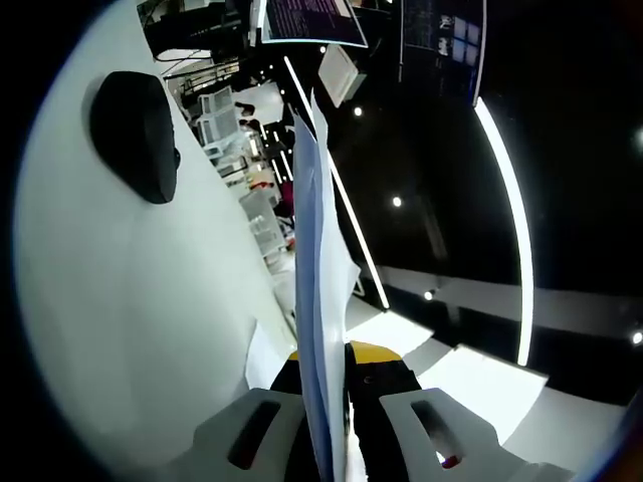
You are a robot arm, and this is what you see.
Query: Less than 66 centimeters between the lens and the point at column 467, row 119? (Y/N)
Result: N
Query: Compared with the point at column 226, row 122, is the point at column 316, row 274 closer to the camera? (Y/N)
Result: Y
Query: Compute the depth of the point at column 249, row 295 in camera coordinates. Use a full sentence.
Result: From where the picture was taken, the point at column 249, row 295 is about 33 centimeters away.
